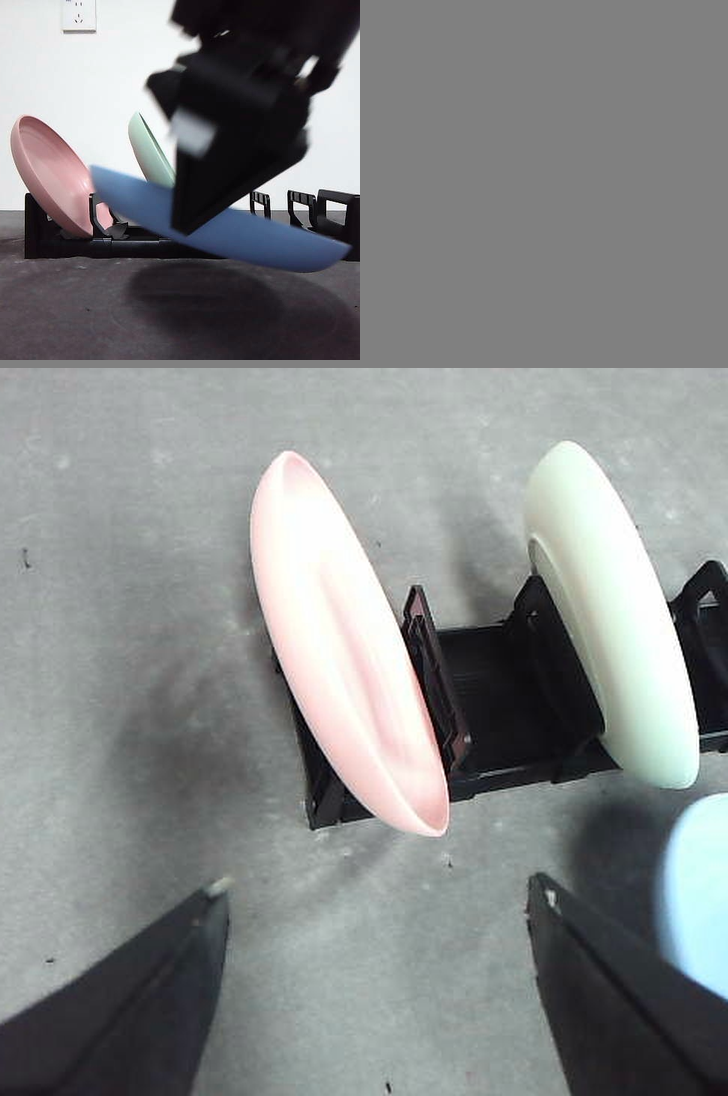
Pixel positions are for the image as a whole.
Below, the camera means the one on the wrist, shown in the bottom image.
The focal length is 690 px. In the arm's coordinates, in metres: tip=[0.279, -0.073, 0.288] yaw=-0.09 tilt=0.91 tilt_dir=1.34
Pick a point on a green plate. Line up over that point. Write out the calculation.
Green plate: pixel (612, 613)
Where the gripper would land: (288, 1060)
Error right in the image ≈ 0.121 m
Error up in the image ≈ 0.165 m
Image right, in the arm's axes = (cos(yaw), sin(yaw)) = (cos(-0.09), sin(-0.09)) = (0.996, -0.090)
Image up, in the arm's axes = (-sin(yaw), cos(yaw)) = (0.090, 0.996)
Move = error right · image right + error up · image up = 0.121 · (0.996, -0.090) + 0.165 · (0.090, 0.996) = (0.135, 0.153) m
Target = tip + move = (0.279, -0.073) + (0.135, 0.153) = (0.414, 0.080) m
Distance to move = √(0.135² + 0.153²) = 0.204 m
Lined up before the move (within 0.02 m)? 0.204 ≥ 0.02, so no
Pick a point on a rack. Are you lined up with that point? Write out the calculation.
Rack: pixel (490, 693)
Where the gripper would land: (288, 1060)
Error right in the image ≈ 0.118 m
Error up in the image ≈ 0.220 m
Image right, in the arm's axes = (cos(yaw), sin(yaw)) = (cos(-0.09), sin(-0.09)) = (0.996, -0.090)
Image up, in the arm's axes = (-sin(yaw), cos(yaw)) = (0.090, 0.996)
Move = error right · image right + error up · image up = 0.118 · (0.996, -0.090) + 0.220 · (0.090, 0.996) = (0.137, 0.209) m
Target = tip + move = (0.279, -0.073) + (0.137, 0.209) = (0.416, 0.136) m
Distance to move = √(0.137² + 0.209²) = 0.250 m
Lined up (within 0.02 m)? 0.250 ≥ 0.02, so no
